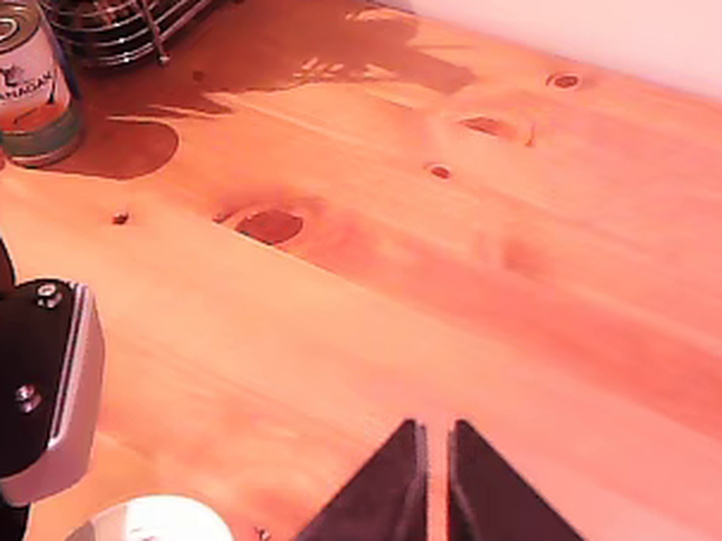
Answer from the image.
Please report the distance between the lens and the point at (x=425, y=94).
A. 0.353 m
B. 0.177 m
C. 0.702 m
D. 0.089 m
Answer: C.
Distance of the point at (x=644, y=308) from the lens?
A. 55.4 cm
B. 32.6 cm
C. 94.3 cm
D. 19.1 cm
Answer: A.
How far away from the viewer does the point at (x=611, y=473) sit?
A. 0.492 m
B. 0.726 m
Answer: A.
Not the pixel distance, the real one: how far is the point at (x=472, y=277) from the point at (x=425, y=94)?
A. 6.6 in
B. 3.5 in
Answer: A.
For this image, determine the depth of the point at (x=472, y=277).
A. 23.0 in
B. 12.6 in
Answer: A.
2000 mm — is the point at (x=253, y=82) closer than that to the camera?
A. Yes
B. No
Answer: A.
